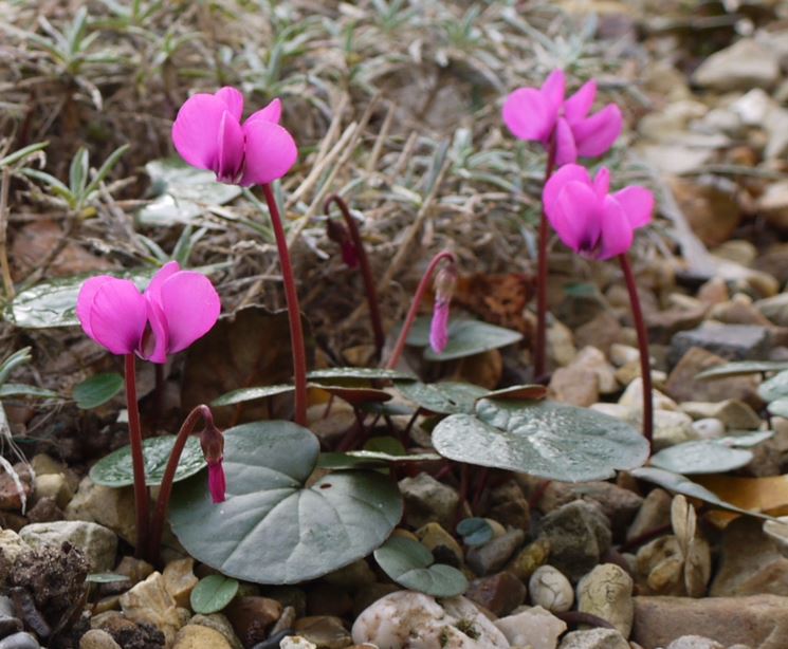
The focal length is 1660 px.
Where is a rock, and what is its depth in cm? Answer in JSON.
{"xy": [722, 341], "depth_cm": 36.2}
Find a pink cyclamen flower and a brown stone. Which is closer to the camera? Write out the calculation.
Pink cyclamen flower: at (148, 312), depth ≈ 24.4 cm
Brown stone: at (708, 388), depth ≈ 34.9 cm
Compare the depths: 24.4 < 34.9
Closer: pink cyclamen flower
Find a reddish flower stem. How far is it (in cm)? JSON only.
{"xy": [292, 308], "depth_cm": 27.2}
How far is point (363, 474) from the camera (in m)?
0.273
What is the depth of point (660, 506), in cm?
29.8
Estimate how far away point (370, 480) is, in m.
0.271
